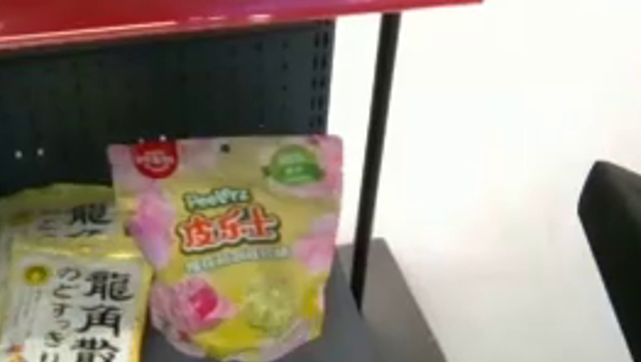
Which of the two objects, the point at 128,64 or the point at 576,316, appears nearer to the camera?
the point at 128,64

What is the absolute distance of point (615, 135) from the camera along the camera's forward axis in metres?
1.89

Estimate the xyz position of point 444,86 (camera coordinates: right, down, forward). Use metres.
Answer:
(0.281, -0.214, 1.943)

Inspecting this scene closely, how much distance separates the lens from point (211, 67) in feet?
2.59

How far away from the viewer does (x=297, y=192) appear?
602 millimetres

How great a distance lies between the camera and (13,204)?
78.9 cm

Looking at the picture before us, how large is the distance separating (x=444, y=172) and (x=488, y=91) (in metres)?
0.31

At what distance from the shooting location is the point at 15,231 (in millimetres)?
758

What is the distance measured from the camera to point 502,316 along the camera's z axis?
1476mm

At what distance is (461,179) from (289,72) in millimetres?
971

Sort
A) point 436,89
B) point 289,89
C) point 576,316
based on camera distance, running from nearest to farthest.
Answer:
point 289,89 < point 576,316 < point 436,89

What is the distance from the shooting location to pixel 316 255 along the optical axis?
643 mm

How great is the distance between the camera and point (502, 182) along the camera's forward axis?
5.687 feet

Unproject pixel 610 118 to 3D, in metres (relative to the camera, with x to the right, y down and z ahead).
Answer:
(0.641, -0.135, 1.922)

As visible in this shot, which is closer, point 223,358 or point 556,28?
point 223,358

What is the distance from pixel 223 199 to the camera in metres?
0.61

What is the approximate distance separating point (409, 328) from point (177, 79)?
2.500 ft

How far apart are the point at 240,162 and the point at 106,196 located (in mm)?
271

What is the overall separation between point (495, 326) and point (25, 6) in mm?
1249

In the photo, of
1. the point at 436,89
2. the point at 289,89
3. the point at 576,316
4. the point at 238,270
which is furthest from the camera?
the point at 436,89

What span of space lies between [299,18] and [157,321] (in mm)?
404

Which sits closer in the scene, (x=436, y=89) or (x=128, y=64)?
(x=128, y=64)

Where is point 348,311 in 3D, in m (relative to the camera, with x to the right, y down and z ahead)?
(0.025, 0.121, 0.740)
